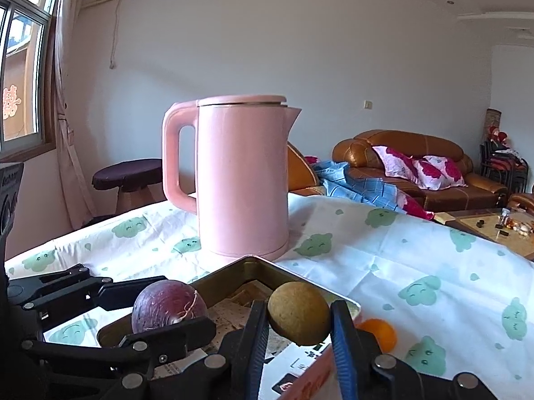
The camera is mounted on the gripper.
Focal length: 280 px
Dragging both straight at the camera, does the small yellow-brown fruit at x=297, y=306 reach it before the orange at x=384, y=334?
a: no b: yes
b
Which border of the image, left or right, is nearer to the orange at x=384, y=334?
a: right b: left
a
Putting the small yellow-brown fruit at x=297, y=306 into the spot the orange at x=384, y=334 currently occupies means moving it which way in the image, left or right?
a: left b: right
b
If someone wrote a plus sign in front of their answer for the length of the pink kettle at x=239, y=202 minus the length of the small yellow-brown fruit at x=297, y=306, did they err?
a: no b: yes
a
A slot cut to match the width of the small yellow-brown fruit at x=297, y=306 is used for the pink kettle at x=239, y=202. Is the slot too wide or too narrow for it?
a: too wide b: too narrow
b
